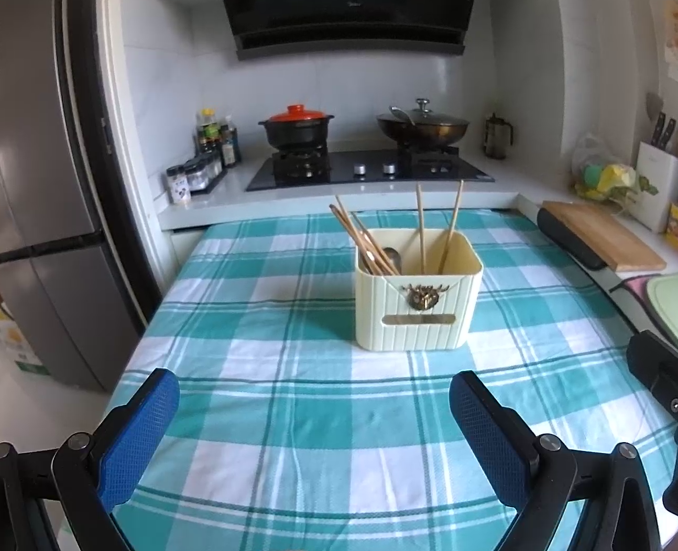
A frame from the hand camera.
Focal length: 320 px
> distance camera point (550, 442)
Answer in a sentence.
Point (550, 442) lies at roughly 66 mm from the camera.
> Depth of the teal checked tablecloth at (315, 437) from the viewer? Answer in a sentence.
In camera coordinates, the teal checked tablecloth at (315, 437) has a depth of 327 mm.
> How far from the camera would you say the cream ribbed utensil holder at (417, 298) is? Answer in a sentence.
From the viewpoint of this photo, the cream ribbed utensil holder at (417, 298) is 378 mm away.
> I'd like the distance from the camera to point (484, 441). Answer in a sentence.
The camera sees point (484, 441) at a depth of 83 mm.
> Along the viewing direction, how far away is point (80, 447)? Answer in a sentence.
From the viewpoint of this photo, point (80, 447) is 56 mm away.
